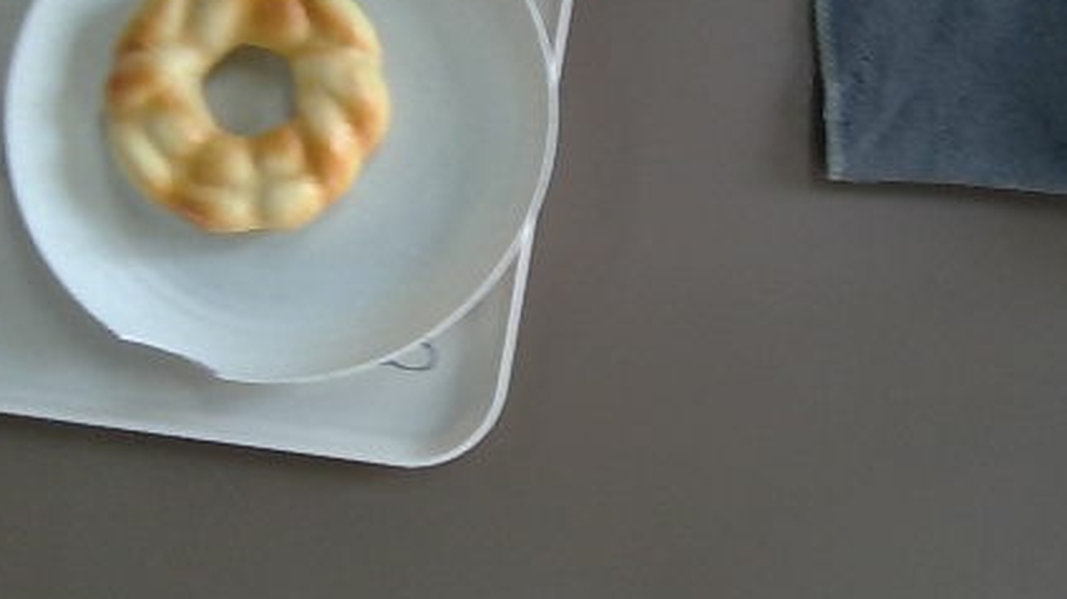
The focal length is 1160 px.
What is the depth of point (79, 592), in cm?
44.6
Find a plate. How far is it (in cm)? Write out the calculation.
Pixel: (313, 303)
Opposite edges: (6, 115), (554, 115)
Span in the image = 554 - 6 = 548 px
True span ≈ 20.1 cm
Distance from the camera = focal length * true span / span in the image = 1160 * 20.1 / 548 = 42.5 cm
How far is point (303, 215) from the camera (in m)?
0.431
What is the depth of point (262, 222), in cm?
42.8
